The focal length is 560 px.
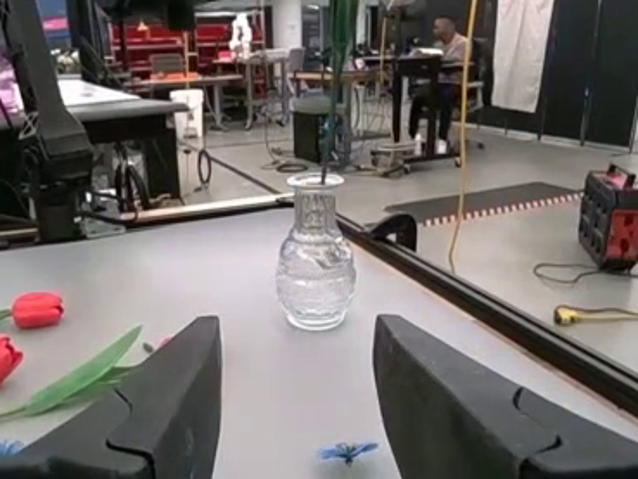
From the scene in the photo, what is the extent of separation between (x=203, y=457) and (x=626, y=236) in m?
3.52

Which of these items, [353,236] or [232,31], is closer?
[353,236]

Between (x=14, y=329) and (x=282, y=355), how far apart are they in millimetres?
255

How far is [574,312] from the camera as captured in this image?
2.70 meters

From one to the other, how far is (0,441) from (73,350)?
124 mm

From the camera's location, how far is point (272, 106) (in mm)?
5761

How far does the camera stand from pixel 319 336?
50.2cm

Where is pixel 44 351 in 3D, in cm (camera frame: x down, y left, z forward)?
(9.7, 23.6, 45.8)

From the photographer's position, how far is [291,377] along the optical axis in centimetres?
43.5

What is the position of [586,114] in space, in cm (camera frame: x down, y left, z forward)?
(-120.1, -255.4, 582.4)

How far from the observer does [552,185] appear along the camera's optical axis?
4.90m

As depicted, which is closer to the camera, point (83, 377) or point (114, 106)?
point (83, 377)

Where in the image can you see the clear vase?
(317,256)

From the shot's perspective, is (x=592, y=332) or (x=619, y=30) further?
(x=619, y=30)

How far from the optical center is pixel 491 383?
0.08m

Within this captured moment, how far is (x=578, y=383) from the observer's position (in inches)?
17.53

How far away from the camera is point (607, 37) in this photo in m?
5.56

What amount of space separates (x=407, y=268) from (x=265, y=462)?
0.36 meters
